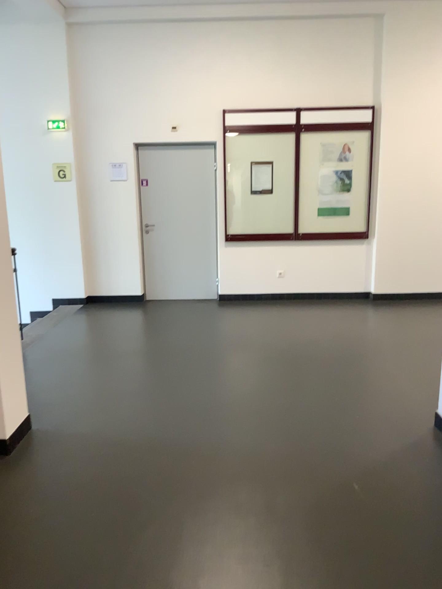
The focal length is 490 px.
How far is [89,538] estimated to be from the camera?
6.82ft

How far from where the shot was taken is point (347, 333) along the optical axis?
4.89 metres

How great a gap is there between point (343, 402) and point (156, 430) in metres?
1.28

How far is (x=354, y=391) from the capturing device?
140 inches

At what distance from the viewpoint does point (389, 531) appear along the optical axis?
2.10 meters

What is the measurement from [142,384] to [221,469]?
1.30 metres

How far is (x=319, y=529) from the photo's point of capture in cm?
211

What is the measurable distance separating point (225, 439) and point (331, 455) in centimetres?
61

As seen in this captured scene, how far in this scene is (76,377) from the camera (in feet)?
12.6

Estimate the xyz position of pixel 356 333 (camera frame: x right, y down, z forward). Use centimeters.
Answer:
(134, 41, 489)

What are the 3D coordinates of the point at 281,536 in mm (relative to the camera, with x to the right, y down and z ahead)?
(248, 1026, 2074)

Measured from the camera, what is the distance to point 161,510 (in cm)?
225

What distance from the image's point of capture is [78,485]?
96.7 inches

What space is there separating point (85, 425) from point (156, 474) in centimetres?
74

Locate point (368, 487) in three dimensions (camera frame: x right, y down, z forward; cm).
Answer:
(71, 95, 240)

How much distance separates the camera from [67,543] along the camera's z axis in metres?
2.06
